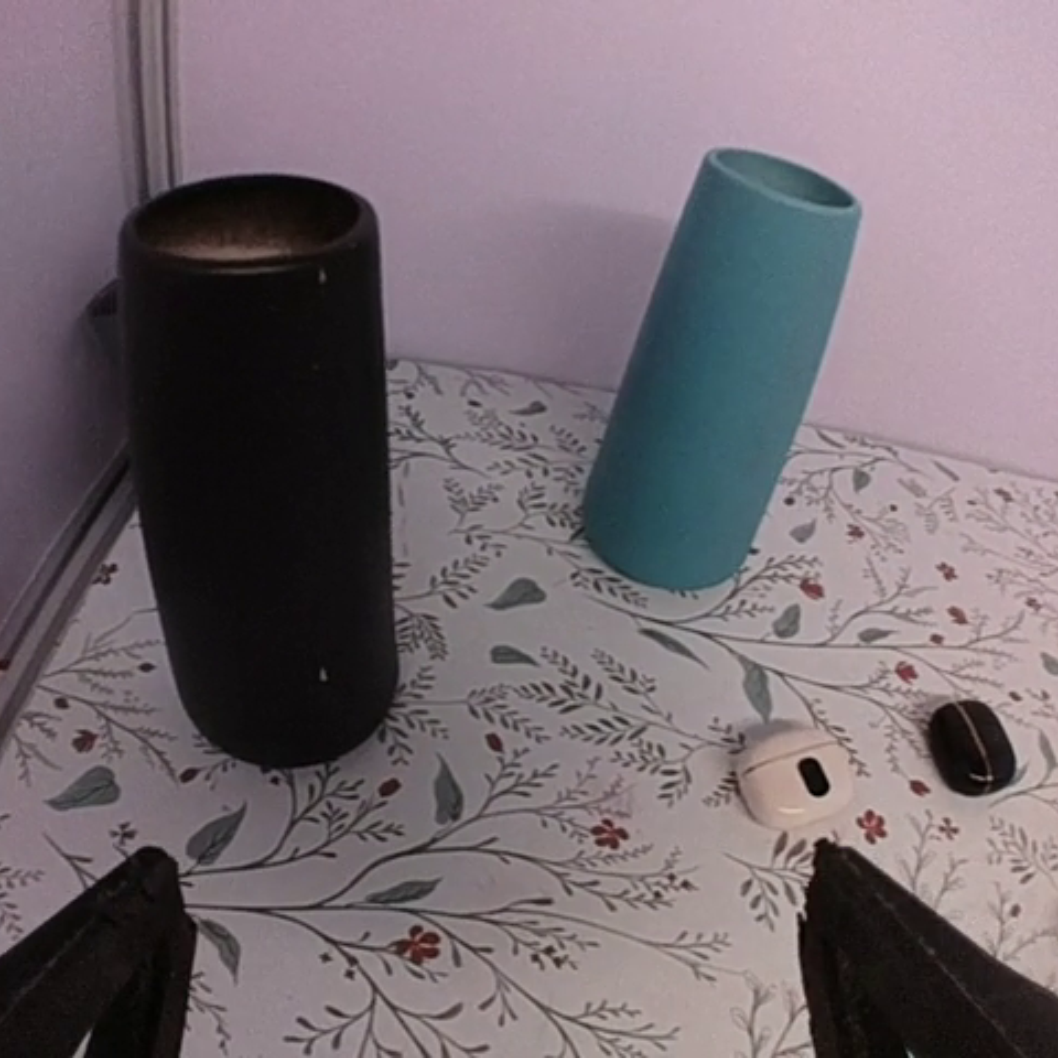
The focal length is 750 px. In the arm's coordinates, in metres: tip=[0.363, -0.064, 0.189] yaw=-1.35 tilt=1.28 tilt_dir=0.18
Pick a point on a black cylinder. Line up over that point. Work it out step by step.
Black cylinder: at (247, 274)
Spot straight below the gripper: (421, 1054)
Gap right in the image: about -0.061 m
Gap up in the image: about 0.121 m
Image right, in the arm's axes = (cos(yaw), sin(yaw)) = (cos(-1.35), sin(-1.35)) = (0.219, -0.976)
Image up, in the arm's axes = (-sin(yaw), cos(yaw)) = (0.976, 0.219)
Move = gap right * image right + gap up * image up = -0.061 * (0.219, -0.976) + 0.121 * (0.976, 0.219) = (0.105, 0.086) m
New position = tip + move = (0.363, -0.064) + (0.105, 0.086) = (0.468, 0.022) m
Distance to move = sqrt(0.105^2 + 0.086^2) = 0.136 m
Lined up to begin with (within 0.02 m)? 0.136 >= 0.02, so no
